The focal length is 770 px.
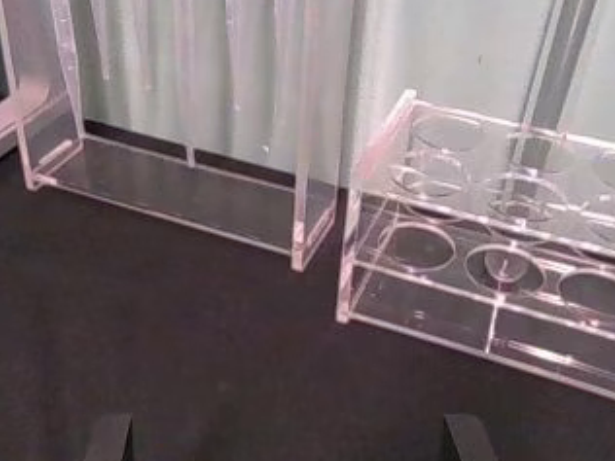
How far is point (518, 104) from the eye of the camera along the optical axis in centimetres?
34.5

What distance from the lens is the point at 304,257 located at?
349 millimetres

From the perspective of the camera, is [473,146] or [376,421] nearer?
[376,421]

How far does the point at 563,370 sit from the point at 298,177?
0.428 ft

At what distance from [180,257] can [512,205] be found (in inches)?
5.94

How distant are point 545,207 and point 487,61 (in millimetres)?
69

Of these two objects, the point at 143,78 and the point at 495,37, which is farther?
the point at 143,78

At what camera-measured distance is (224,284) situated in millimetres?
337

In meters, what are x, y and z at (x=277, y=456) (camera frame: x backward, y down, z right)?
(-0.266, 0.077, -0.011)

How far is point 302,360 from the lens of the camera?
0.303 m

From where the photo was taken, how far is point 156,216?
37.3 centimetres

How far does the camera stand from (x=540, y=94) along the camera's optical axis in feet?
1.111

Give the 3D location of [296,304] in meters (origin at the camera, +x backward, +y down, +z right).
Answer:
(-0.329, 0.031, -0.005)

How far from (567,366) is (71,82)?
26.7cm

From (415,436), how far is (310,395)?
40mm

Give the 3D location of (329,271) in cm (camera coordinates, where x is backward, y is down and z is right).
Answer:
(-34.8, 1.8, 1.0)

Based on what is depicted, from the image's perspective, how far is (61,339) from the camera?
303mm

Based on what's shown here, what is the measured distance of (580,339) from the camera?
1.032 ft

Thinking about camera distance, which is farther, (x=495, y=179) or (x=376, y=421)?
(x=495, y=179)

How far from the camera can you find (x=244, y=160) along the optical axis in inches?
16.62

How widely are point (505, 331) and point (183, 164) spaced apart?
0.189m
